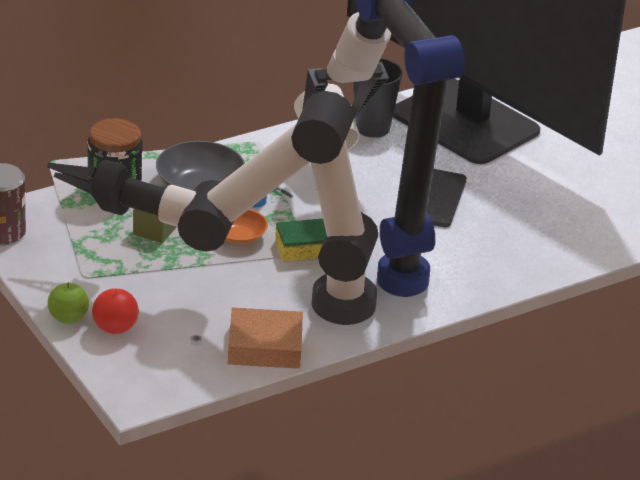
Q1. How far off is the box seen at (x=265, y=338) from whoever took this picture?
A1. roughly 3.54 meters

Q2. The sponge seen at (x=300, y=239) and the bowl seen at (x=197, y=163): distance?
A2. roughly 0.29 meters

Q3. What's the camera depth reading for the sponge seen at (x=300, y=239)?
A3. roughly 3.74 meters

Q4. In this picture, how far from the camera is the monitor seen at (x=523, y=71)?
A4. roughly 3.95 meters

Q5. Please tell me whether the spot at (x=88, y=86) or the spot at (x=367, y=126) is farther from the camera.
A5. the spot at (x=88, y=86)

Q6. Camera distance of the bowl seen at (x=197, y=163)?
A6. roughly 3.93 meters

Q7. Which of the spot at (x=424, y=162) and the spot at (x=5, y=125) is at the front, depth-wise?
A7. the spot at (x=424, y=162)

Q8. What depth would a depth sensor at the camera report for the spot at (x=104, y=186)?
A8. roughly 3.57 meters

